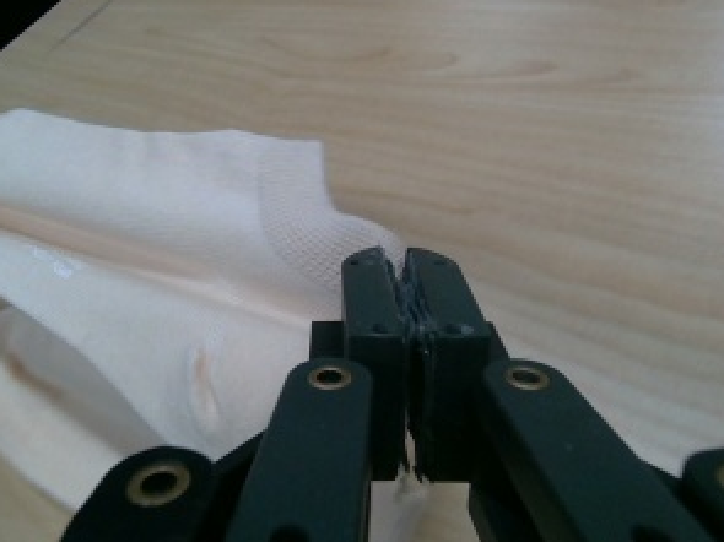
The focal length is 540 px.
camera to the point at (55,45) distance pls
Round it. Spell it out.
Seventeen inches
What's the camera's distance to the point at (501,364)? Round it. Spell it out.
Three inches
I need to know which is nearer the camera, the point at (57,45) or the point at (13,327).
The point at (13,327)
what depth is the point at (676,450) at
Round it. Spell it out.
Six inches
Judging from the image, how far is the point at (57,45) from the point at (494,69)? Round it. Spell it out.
Fifteen inches
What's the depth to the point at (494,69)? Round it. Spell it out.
Ten inches
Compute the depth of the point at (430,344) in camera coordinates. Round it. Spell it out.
Three inches
